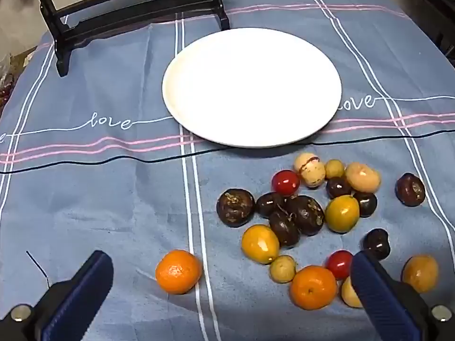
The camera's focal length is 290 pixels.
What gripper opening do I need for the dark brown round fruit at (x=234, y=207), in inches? about 1.6 inches
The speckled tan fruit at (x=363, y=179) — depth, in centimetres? about 30.7 centimetres
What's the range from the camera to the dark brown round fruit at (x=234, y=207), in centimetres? about 31.3 centimetres
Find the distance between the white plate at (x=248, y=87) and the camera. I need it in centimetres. about 42.7 centimetres
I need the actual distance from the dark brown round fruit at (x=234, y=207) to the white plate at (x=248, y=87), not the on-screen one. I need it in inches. about 7.9 inches
